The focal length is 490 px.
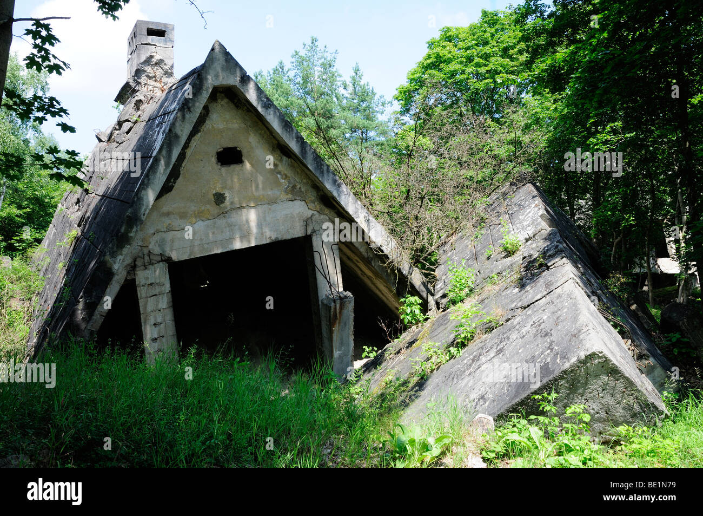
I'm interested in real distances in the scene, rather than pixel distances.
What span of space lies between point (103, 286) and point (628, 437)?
17.4 ft

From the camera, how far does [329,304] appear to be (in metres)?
6.82

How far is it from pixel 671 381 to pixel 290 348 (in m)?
5.32

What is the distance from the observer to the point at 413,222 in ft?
29.1

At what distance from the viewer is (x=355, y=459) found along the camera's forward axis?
3.78 m

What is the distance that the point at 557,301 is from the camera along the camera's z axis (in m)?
4.68

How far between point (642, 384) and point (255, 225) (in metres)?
4.65

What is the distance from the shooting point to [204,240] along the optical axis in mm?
6125

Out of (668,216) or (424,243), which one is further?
(668,216)

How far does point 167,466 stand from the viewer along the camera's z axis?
3529 mm

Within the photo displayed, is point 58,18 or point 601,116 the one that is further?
point 601,116

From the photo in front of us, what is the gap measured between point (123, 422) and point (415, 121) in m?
7.39

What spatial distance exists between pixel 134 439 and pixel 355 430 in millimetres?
1722

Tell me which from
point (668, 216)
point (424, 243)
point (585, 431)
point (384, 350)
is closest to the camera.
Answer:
point (585, 431)

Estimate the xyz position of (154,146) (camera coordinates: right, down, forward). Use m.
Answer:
(-2.32, -1.31, 5.73)

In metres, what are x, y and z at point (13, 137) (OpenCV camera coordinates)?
(-17.90, -6.38, 25.73)

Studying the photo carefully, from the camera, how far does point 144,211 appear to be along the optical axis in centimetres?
551

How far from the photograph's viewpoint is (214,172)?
616 cm

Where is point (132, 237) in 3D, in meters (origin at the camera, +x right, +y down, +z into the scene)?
(-2.49, -0.23, 5.53)

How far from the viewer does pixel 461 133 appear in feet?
37.2
